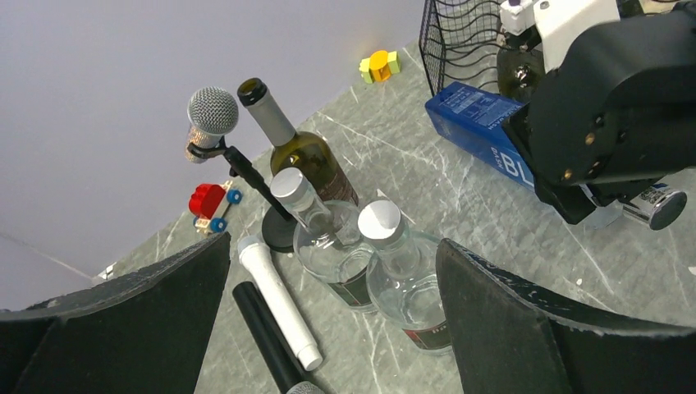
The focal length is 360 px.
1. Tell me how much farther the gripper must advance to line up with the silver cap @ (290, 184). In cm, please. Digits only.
12.9
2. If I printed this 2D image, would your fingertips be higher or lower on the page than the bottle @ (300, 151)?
lower
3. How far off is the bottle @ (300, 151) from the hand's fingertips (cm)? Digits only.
25.7
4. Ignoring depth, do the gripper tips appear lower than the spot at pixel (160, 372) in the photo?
no
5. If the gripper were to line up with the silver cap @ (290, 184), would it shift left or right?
left
